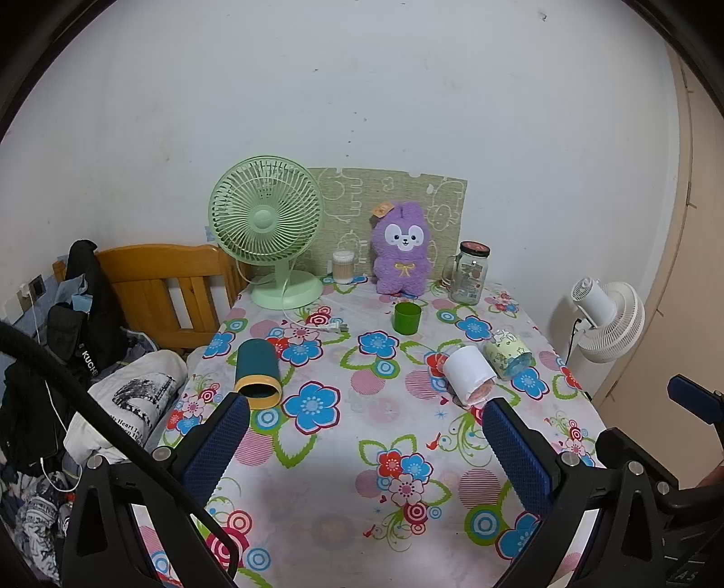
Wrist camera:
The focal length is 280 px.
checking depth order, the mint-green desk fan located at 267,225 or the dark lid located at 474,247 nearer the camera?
The mint-green desk fan sits closer.

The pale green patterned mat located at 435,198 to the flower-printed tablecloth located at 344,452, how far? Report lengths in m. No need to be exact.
Roughly 0.61 m.

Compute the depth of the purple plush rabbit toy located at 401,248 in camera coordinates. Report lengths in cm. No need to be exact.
62 cm from the camera.

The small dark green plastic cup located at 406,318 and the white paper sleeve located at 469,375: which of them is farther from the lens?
The farther one is the small dark green plastic cup.

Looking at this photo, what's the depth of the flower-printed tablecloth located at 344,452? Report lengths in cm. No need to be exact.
32 cm, roughly.

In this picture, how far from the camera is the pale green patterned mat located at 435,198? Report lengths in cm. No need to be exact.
65 cm.

